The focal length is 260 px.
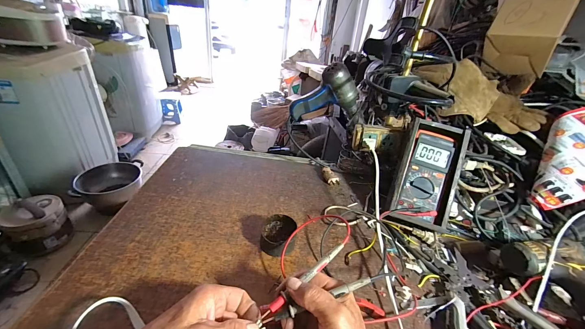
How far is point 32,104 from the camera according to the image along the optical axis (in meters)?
1.229

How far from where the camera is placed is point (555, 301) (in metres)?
0.391

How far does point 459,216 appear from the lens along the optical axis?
0.549 metres

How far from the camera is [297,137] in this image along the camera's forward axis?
2098 mm

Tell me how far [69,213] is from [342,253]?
1619 mm

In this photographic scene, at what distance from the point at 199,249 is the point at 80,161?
4.954ft

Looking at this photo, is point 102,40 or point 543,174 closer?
point 543,174

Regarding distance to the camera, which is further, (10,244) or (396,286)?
(10,244)

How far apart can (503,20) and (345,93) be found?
0.506 metres

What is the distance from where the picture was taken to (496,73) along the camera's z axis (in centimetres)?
73.5

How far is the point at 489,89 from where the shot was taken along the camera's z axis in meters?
0.682

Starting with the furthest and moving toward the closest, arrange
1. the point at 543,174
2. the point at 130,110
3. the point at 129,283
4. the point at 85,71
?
the point at 130,110 > the point at 85,71 > the point at 543,174 > the point at 129,283

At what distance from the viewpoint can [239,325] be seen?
0.260 meters

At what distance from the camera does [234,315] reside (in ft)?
0.957

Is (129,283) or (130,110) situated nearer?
(129,283)

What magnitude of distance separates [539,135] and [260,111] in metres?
2.121

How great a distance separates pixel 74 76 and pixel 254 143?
116.9 centimetres

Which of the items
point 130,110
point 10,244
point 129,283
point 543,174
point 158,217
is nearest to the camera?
point 129,283

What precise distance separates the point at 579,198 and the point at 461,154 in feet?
0.701

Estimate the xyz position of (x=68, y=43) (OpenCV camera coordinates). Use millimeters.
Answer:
(-1263, -681, 1458)

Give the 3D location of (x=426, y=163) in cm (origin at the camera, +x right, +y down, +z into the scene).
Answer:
(26.7, -0.3, 51.7)

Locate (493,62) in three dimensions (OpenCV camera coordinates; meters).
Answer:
(0.560, -0.283, 0.721)

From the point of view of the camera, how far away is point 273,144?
2168 mm
